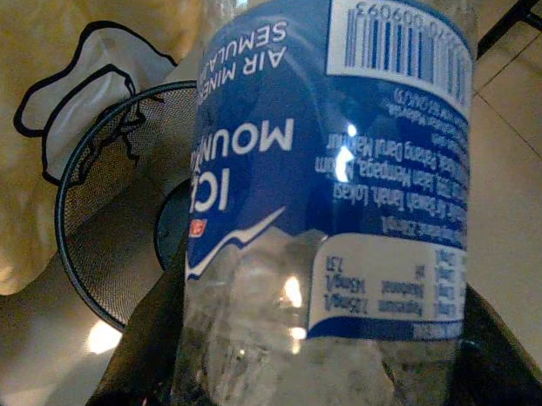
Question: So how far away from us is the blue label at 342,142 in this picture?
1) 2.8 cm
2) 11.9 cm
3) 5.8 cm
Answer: 3)

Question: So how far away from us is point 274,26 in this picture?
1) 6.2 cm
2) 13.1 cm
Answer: 1)

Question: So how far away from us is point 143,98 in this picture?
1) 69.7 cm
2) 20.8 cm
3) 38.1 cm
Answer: 3)

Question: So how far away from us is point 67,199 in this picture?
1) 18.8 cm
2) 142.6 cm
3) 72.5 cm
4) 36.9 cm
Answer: 4)

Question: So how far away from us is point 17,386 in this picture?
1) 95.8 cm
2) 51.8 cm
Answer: 2)

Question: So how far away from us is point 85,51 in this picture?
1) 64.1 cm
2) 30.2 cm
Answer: 2)

